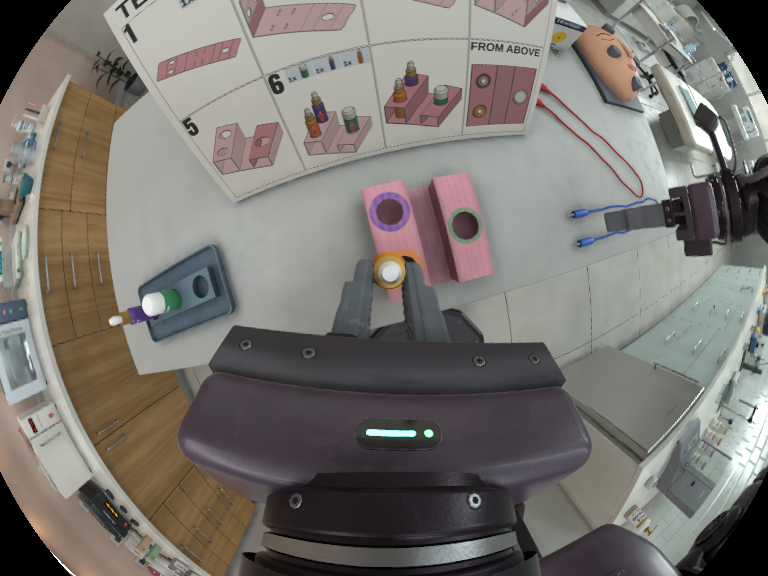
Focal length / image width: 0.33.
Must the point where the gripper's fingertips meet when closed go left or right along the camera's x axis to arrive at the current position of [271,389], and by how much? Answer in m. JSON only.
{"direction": "left", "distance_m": 0.031}

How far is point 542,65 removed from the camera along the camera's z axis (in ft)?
0.587

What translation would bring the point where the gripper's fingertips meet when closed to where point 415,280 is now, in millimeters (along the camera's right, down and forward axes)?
(14, 5, -26)

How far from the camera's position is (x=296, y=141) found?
240 mm

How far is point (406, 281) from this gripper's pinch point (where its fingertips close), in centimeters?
2.3

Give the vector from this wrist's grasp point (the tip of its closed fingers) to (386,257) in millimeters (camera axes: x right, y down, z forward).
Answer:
(-1, -9, -15)

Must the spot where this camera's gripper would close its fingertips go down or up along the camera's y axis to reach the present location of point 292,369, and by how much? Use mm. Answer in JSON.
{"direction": "down", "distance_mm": 31}

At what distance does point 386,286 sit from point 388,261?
0.067ft

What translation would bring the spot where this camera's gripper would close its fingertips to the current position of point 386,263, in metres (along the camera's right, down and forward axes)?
(-0.001, -0.004, -0.030)

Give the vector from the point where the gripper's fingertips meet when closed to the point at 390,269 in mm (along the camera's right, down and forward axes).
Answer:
(1, -1, -34)

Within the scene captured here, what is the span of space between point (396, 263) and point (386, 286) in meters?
0.020

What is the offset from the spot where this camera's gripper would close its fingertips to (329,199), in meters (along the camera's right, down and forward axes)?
(-0.069, -0.099, 0.132)

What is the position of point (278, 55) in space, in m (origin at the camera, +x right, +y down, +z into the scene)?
(-0.093, -0.205, 0.146)

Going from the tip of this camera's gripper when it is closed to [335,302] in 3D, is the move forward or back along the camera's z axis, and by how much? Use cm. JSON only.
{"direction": "forward", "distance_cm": 14.6}

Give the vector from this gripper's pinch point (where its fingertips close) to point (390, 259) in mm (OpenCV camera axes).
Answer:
(1, -8, -15)

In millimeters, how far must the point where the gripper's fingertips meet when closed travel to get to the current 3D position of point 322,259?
162

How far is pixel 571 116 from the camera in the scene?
0.924 ft

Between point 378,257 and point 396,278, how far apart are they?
41 mm

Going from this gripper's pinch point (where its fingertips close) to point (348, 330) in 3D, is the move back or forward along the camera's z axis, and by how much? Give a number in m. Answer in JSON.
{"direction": "back", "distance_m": 0.065}

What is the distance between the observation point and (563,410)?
0.175ft
